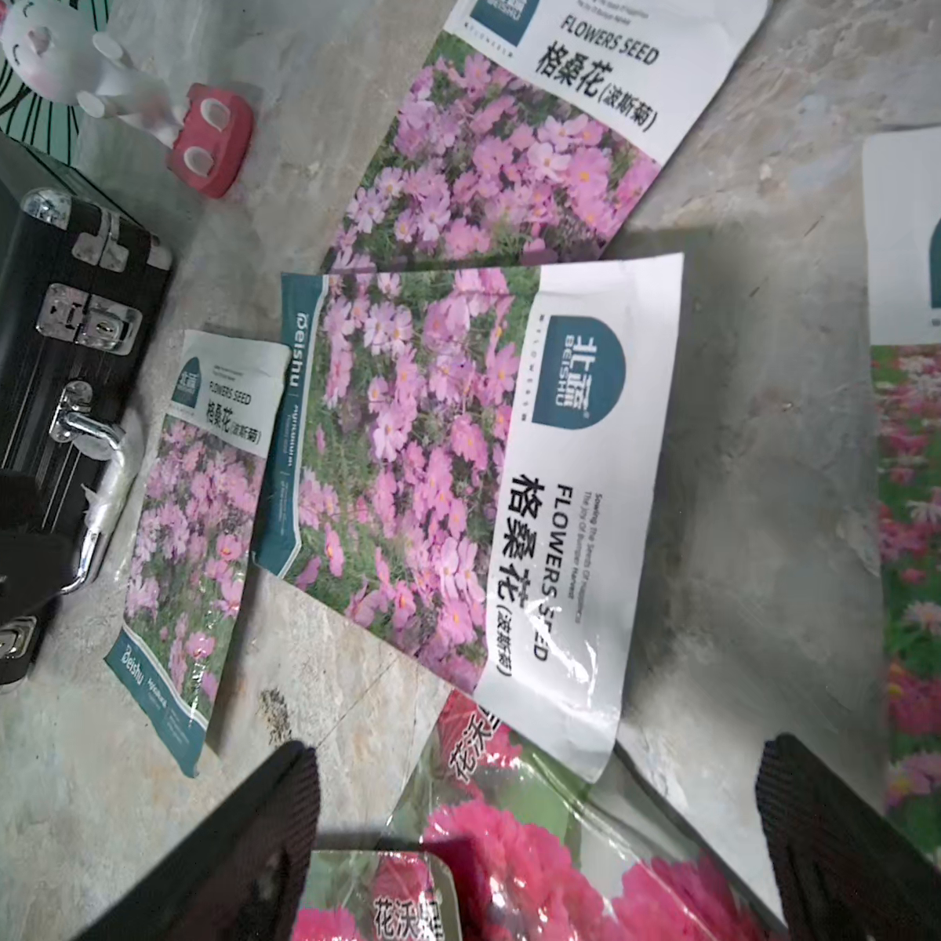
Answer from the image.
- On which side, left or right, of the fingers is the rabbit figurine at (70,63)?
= left
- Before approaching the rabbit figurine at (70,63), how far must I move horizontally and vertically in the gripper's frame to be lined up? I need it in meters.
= left: 0.222; up: 0.136
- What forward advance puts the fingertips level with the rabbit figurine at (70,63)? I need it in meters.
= 0.242
